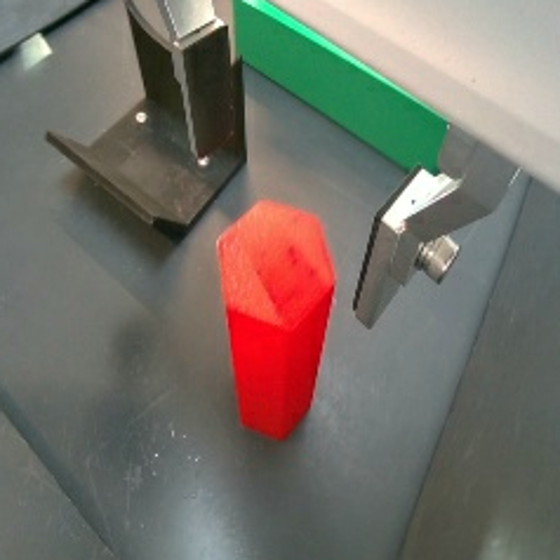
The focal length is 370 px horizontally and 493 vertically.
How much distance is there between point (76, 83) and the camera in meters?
0.369

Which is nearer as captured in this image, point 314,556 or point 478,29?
point 478,29

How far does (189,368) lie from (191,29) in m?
0.151

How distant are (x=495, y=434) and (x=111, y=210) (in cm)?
28.8

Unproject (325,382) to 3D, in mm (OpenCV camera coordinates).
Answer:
(29, 49, 235)

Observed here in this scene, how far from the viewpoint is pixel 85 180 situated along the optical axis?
0.309 meters

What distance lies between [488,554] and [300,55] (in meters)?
0.310

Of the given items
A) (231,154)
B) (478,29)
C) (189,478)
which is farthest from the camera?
(231,154)

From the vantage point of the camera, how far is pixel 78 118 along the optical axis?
34.5cm

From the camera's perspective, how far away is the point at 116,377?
232 mm

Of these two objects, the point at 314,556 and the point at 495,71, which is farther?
the point at 314,556

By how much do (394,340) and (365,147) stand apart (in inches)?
5.82

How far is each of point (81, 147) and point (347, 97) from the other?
0.229 m

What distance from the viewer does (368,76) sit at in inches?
11.94

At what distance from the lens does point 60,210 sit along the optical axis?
0.961 feet

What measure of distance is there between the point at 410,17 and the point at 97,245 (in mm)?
268

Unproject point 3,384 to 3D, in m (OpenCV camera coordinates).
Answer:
(-0.178, 0.051, 0.227)

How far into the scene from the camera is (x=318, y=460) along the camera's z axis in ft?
0.703

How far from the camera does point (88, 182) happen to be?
308mm

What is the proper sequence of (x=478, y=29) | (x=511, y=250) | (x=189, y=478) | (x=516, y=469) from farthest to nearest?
(x=511, y=250) → (x=189, y=478) → (x=516, y=469) → (x=478, y=29)

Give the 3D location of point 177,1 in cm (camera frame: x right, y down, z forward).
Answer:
(-4.0, -8.1, 14.0)

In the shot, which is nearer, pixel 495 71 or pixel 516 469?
pixel 495 71

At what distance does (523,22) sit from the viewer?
5.7cm
